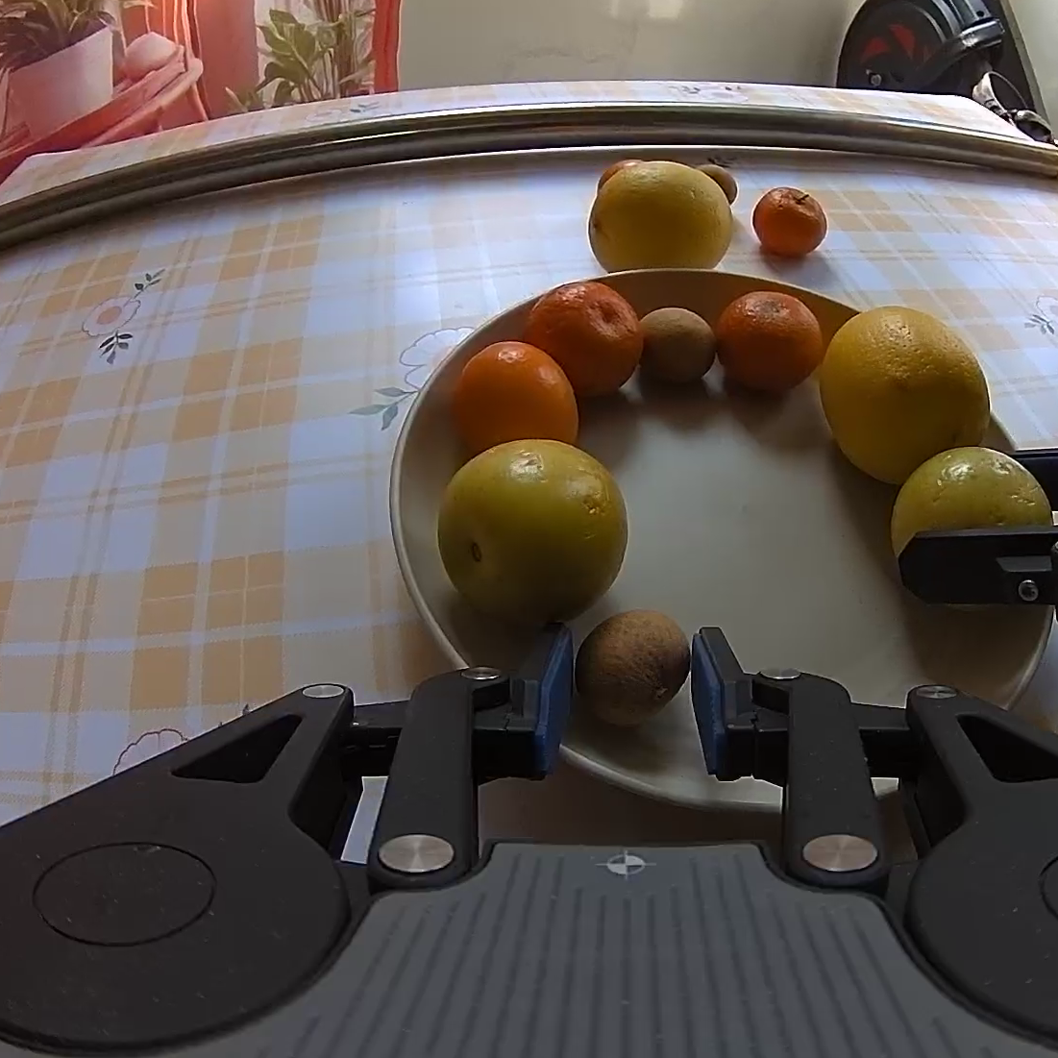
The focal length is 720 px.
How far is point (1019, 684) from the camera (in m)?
0.159
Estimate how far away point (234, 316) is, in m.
0.270
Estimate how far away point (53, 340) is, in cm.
25.1
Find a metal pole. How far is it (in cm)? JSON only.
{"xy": [450, 145], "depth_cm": 36.6}
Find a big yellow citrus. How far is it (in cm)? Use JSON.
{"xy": [661, 217], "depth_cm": 26.7}
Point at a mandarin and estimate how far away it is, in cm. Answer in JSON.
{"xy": [791, 222], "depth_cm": 31.8}
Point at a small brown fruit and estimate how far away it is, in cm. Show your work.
Location: (632, 669)
Edges: (632, 610), (632, 727)
Apparent span = 727 - 610 = 117 px
Physical span ~ 2.5 cm
Distance = focal length * physical span / apparent span = 720 * 2.5 / 117 = 15.4 cm
